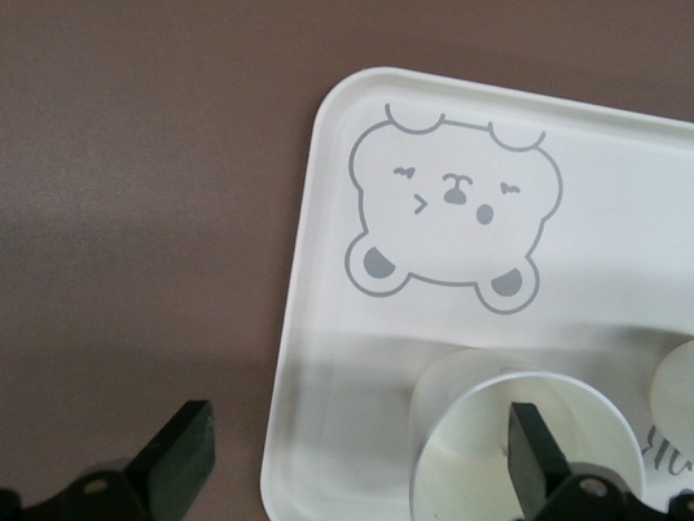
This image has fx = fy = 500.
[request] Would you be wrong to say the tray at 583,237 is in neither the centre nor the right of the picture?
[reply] Yes
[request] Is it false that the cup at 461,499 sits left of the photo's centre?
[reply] Yes
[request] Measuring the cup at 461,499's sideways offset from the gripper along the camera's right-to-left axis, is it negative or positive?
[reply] Negative
